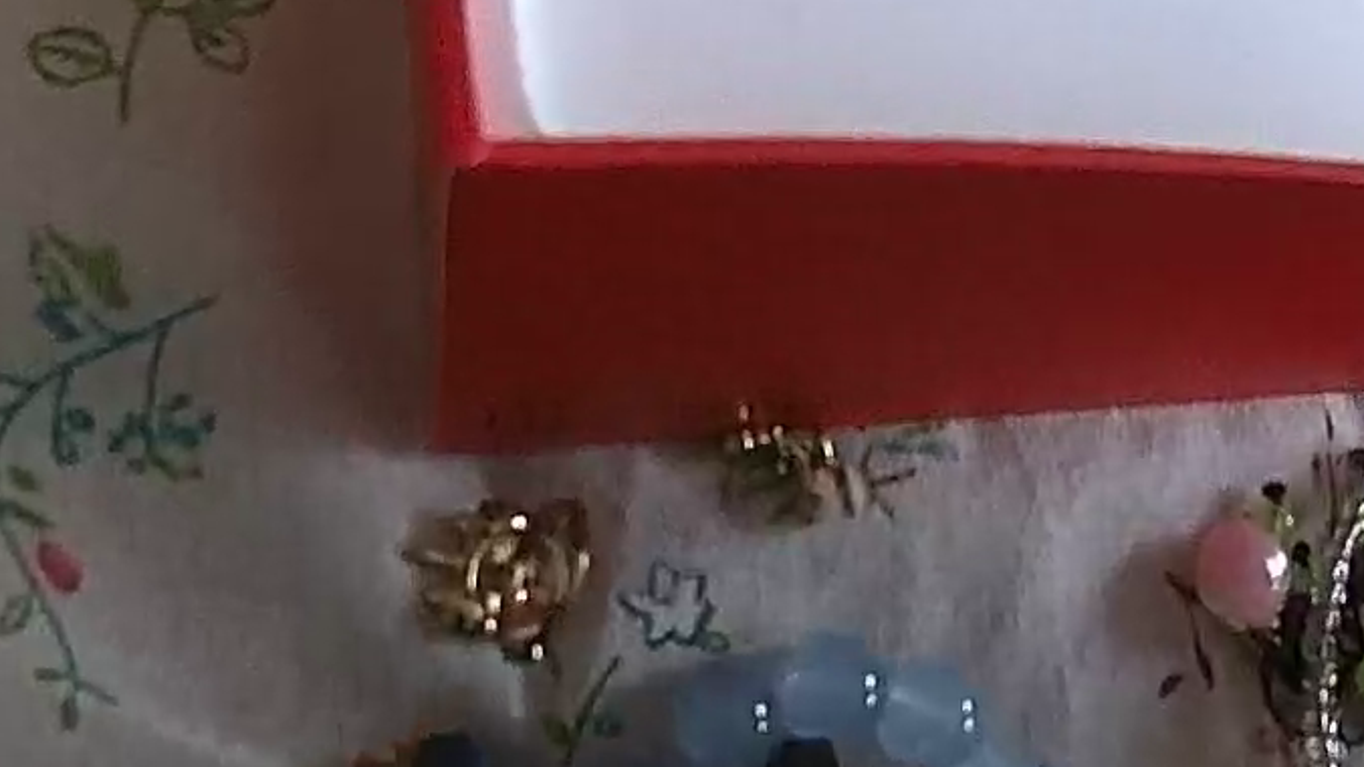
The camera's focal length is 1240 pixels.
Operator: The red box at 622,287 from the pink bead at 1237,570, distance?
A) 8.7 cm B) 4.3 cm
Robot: A
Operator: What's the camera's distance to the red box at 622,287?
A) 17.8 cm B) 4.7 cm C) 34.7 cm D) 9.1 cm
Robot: D
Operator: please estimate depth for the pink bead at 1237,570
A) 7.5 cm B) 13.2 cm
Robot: B
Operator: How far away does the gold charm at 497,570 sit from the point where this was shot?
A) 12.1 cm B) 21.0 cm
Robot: A
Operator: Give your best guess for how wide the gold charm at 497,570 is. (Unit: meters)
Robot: 0.016 m
